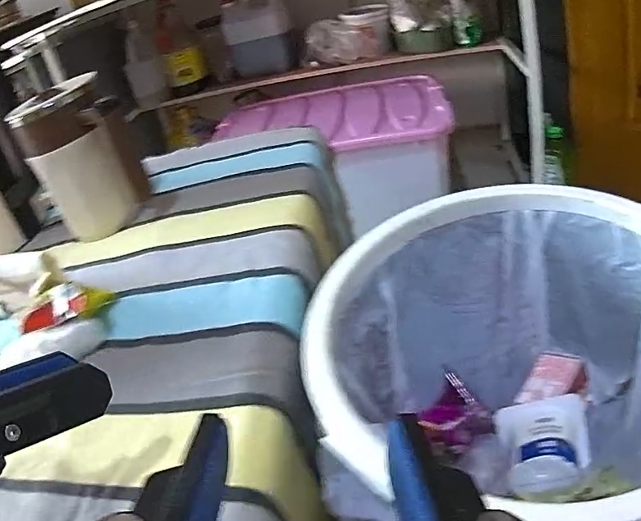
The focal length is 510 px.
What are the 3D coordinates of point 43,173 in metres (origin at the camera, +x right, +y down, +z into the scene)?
(-0.235, -0.079, 0.383)

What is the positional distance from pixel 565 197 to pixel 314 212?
18.8 cm

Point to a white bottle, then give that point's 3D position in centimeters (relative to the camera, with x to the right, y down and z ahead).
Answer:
(547, 442), at (13.7, 10.6, 26.7)

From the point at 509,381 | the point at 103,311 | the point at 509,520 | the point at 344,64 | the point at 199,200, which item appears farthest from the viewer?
the point at 344,64

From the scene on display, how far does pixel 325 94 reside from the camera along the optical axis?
1213 millimetres

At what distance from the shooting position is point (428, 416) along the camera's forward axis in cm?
32.8

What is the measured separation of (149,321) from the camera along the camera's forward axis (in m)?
0.305

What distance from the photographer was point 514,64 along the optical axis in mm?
1172

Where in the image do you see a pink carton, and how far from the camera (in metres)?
(555, 372), 0.330 metres

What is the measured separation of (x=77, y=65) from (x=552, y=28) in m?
1.137

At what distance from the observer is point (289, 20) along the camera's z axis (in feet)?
4.104

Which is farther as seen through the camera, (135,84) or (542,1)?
(135,84)

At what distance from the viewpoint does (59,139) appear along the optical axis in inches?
14.36

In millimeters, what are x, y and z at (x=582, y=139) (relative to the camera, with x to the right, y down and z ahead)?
(615, -296, 1055)

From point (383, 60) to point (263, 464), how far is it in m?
1.116

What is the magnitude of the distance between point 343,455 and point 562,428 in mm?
166

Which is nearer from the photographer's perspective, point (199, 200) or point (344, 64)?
point (199, 200)

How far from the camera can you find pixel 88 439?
0.765ft

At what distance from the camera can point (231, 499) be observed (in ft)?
0.630
